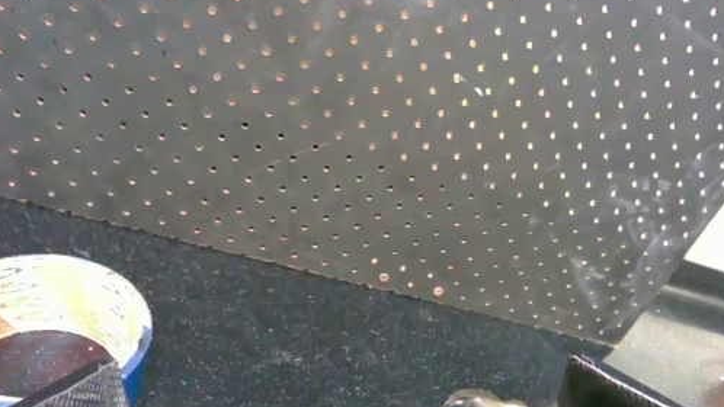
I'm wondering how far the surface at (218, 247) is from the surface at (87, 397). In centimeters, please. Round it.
29 centimetres
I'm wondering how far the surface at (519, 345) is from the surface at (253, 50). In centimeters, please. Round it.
32 centimetres
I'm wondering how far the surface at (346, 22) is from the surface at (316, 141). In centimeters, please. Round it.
8 centimetres
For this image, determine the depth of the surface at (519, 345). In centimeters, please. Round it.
41 centimetres
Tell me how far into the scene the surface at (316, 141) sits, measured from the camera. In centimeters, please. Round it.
34 centimetres
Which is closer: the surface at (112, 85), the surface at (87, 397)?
the surface at (87, 397)
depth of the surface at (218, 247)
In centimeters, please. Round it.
36 centimetres
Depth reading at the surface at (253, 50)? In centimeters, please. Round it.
30 centimetres
